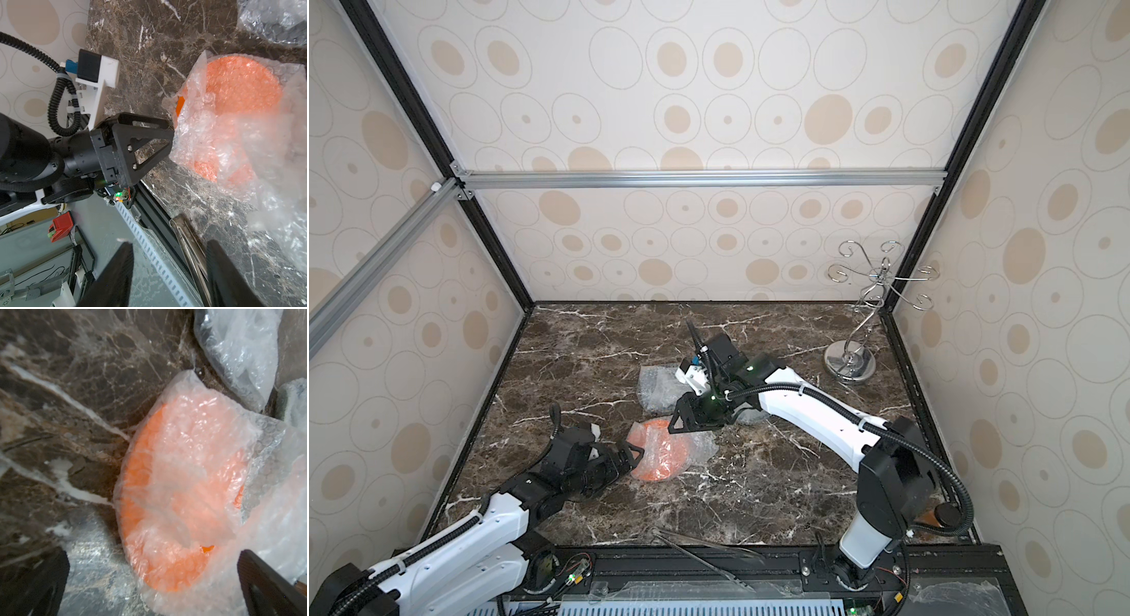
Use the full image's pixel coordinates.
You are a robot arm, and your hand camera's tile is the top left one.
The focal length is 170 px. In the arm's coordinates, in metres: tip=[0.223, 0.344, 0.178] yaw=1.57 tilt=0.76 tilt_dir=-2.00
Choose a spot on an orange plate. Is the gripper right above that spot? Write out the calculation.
Orange plate: pixel (243, 79)
Going straight down, the gripper lands at: (256, 177)
Offset right in the image ≈ -0.016 m
Offset up in the image ≈ 0.109 m
Image right, in the arm's axes = (cos(yaw), sin(yaw)) = (cos(1.57), sin(1.57)) = (0.001, 1.000)
Image up, in the arm's axes = (-sin(yaw), cos(yaw)) = (-1.000, 0.001)
Move = offset right × image right + offset up × image up = -0.016 × (0.001, 1.000) + 0.109 × (-1.000, 0.001) = (-0.109, -0.016) m
New position = tip + move = (0.223, 0.344) + (-0.109, -0.016) = (0.114, 0.328) m
Length of the move = √((-0.109)² + (-0.016)²) = 0.110 m
Lined up (within 0.02 m)? 0.110 ≥ 0.02, so no
